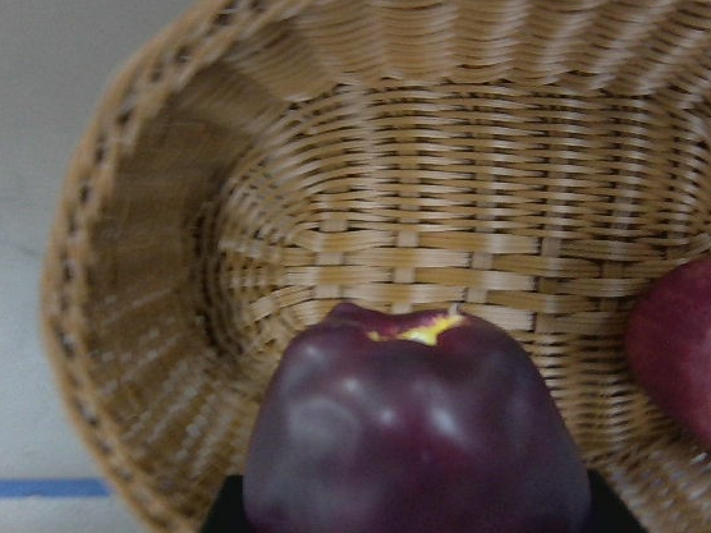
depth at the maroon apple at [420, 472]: 0.12 meters
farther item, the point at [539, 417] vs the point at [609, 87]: the point at [609, 87]
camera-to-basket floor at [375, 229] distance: 0.26 meters
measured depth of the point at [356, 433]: 0.12 meters
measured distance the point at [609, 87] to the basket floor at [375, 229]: 0.12 meters
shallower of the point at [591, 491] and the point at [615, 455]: the point at [591, 491]
